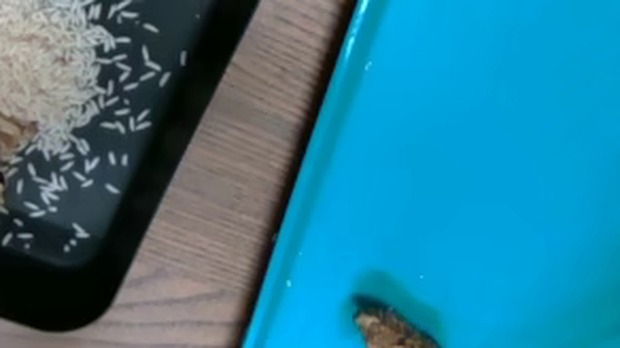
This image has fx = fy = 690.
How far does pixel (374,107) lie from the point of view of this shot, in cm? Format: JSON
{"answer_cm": 31.9}
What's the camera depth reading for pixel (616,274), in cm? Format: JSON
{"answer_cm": 38.2}
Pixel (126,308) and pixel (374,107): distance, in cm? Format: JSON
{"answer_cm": 15.2}
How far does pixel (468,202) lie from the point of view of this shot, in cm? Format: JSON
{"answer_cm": 34.7}
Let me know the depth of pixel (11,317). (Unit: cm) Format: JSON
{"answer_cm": 28.7}
